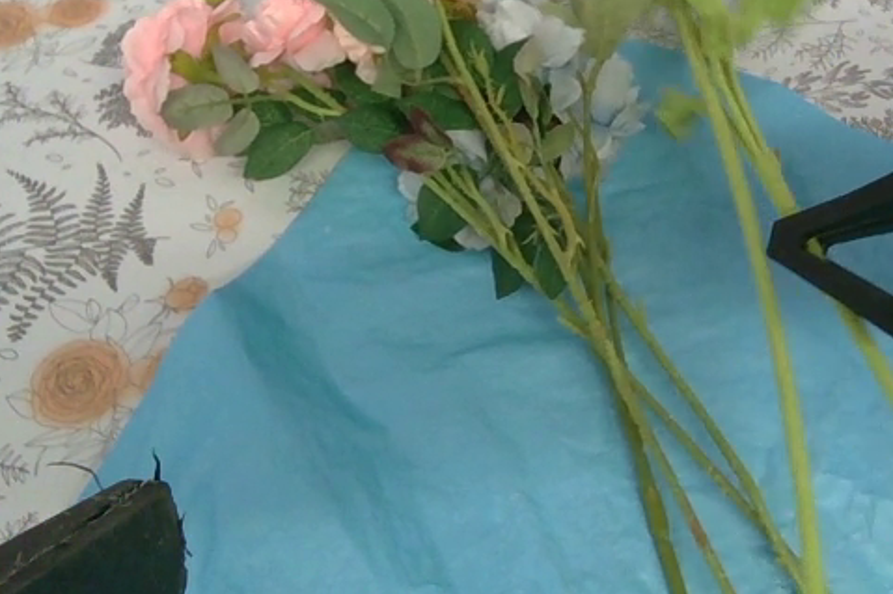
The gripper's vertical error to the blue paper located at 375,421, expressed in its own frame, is 0.148 m down.
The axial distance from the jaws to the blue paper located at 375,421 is 0.207 m.
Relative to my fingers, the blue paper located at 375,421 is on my left.
